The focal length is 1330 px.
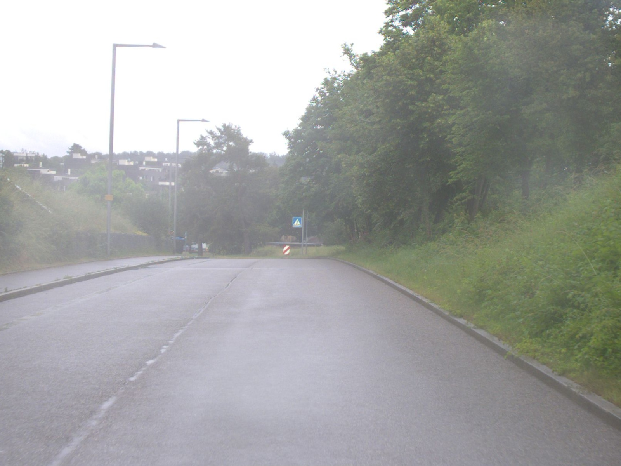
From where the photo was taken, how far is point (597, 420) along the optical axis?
9966 mm

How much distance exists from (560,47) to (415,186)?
1756cm

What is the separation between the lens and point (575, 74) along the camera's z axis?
31.0 meters

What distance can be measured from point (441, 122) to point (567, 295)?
3184 cm

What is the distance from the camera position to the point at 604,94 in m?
30.4

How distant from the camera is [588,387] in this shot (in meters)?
11.2

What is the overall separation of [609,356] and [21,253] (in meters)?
24.8

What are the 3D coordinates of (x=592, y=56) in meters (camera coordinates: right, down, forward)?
(6.60, -4.11, 31.15)

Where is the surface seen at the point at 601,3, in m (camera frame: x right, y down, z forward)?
(7.03, -5.51, 32.23)

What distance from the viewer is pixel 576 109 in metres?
32.6

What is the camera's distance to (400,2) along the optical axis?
211 ft

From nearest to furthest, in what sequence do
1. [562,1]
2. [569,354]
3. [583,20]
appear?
[569,354] → [583,20] → [562,1]

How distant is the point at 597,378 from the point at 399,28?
52.5 meters

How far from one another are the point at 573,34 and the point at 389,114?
17.8m

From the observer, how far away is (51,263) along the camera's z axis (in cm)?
3614

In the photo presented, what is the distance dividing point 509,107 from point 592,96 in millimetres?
5146

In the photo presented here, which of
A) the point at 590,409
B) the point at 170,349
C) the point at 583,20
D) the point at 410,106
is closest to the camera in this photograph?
the point at 590,409

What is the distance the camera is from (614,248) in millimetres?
14385

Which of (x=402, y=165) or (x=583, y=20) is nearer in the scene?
(x=583, y=20)

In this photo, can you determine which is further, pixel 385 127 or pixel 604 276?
pixel 385 127

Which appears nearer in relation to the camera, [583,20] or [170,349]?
[170,349]

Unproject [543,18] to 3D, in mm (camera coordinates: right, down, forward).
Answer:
(5798, -5290, 33048)

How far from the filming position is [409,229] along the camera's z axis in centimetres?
5901
